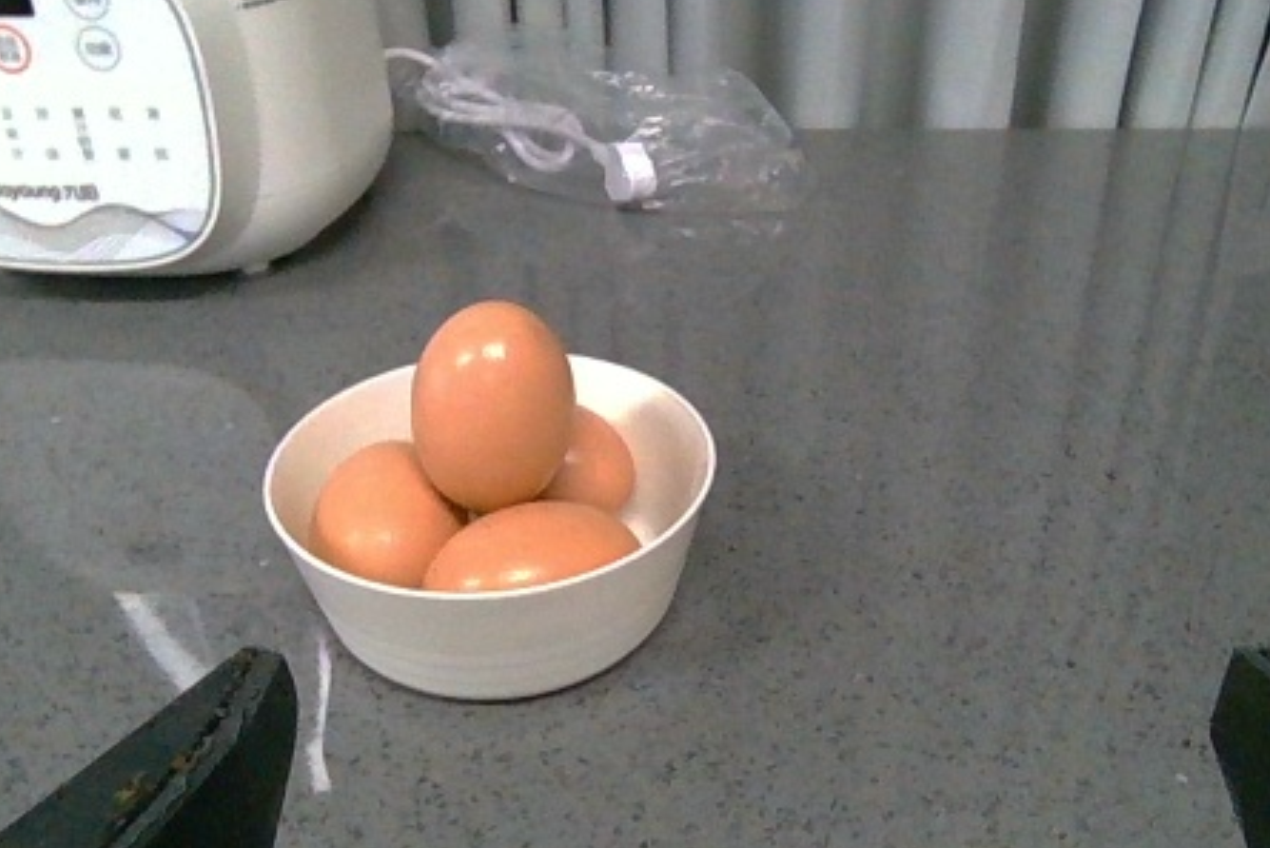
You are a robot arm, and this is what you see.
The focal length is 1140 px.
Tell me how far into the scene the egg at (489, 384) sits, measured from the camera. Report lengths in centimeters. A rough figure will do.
28 cm.
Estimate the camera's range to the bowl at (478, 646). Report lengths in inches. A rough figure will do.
11 in.
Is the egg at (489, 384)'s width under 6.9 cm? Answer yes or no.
Yes.
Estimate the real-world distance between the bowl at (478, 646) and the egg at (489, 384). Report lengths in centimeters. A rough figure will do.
6 cm.
